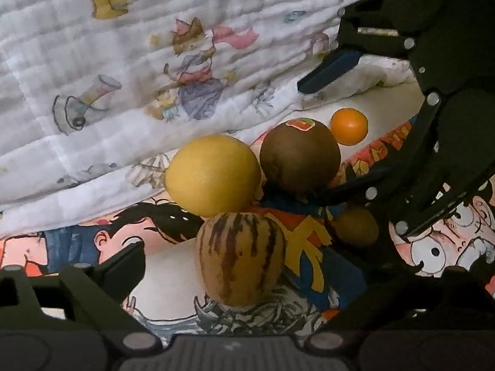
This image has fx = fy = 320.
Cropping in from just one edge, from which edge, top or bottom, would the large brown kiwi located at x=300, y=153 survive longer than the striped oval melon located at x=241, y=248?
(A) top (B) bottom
B
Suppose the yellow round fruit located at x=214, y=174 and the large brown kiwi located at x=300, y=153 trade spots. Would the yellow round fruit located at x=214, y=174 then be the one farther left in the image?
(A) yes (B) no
B
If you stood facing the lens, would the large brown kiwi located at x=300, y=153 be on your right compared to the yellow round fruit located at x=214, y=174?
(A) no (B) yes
A
